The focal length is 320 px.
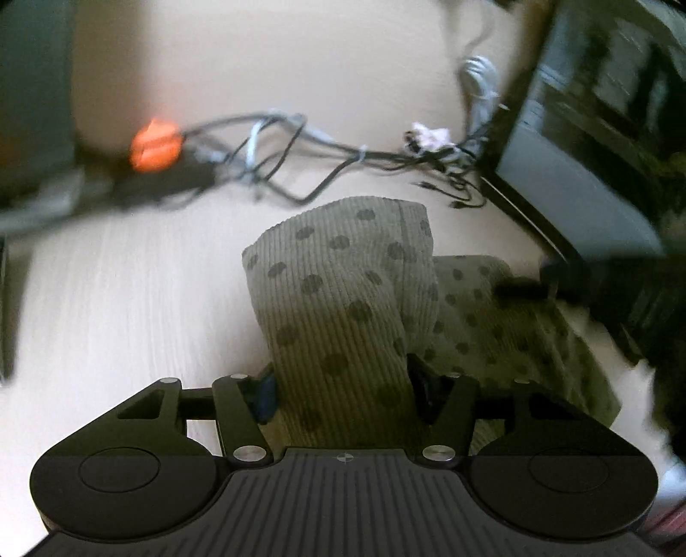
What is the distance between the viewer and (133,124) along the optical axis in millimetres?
267

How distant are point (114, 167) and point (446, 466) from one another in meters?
0.373

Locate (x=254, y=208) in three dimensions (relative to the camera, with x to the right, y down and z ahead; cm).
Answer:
(-8.9, -7.3, 30.7)

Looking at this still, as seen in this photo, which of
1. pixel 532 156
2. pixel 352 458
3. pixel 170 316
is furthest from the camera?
pixel 532 156

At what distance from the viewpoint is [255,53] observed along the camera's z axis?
0.272 meters

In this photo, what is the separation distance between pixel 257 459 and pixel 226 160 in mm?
343

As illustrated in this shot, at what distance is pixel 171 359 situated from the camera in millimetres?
183

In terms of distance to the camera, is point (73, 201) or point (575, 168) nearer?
point (73, 201)

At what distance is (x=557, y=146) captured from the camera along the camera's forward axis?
0.335 meters

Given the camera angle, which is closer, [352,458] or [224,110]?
[352,458]

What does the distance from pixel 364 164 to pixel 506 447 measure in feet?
1.308

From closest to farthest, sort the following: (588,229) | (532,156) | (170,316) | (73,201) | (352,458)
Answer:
(352,458), (170,316), (73,201), (588,229), (532,156)

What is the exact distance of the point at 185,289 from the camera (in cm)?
22.4

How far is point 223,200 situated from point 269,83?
5.76 inches

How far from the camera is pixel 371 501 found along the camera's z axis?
4.8 centimetres

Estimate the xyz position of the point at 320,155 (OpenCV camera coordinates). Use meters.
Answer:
(-0.028, -0.159, 0.382)

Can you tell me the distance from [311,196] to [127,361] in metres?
0.243

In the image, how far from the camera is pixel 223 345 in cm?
19.9

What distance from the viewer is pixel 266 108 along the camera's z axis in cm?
32.6

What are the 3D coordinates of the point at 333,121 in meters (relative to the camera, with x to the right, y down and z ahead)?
(-0.012, -0.204, 0.371)

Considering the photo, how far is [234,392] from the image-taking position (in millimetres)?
88

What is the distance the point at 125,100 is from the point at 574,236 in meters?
0.553

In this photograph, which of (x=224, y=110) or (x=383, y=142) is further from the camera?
(x=383, y=142)
